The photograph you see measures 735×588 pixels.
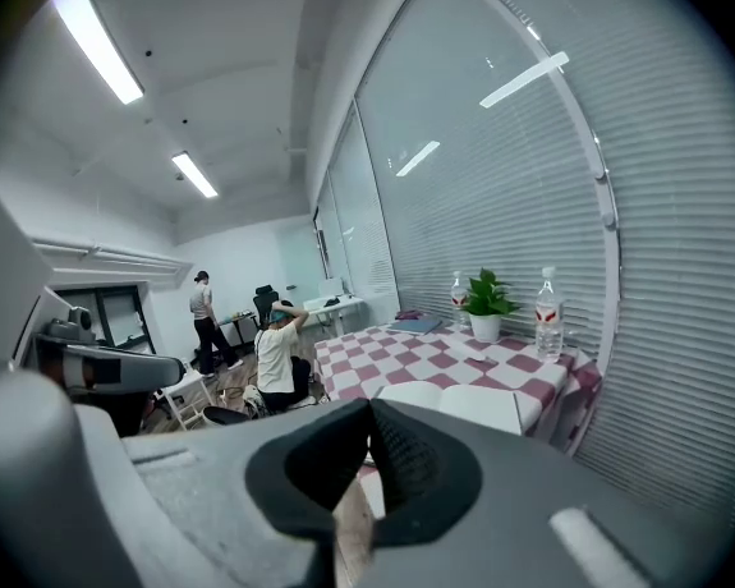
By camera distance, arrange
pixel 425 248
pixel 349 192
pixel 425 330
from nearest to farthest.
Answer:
pixel 425 330
pixel 425 248
pixel 349 192

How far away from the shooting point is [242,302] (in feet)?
11.851

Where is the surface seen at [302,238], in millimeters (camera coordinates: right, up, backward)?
(-1388, 1196, -3962)

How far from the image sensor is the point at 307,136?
8.767 ft

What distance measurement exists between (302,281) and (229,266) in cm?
158.8

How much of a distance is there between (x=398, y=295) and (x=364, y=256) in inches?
23.28

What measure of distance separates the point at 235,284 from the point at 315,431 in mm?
4439

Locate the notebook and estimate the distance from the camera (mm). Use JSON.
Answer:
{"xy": [476, 407], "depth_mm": 291}

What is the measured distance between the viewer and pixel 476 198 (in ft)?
1.965

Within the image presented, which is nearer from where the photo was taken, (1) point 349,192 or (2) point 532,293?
(2) point 532,293

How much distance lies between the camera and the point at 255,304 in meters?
3.632

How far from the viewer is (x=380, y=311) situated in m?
1.679

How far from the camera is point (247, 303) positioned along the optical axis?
3.643m

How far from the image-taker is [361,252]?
1.791 meters

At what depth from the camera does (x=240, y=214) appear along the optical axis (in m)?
3.564

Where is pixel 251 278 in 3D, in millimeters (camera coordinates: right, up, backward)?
(-2407, 351, -3670)

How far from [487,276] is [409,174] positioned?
65.7cm

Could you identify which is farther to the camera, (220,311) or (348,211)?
(220,311)
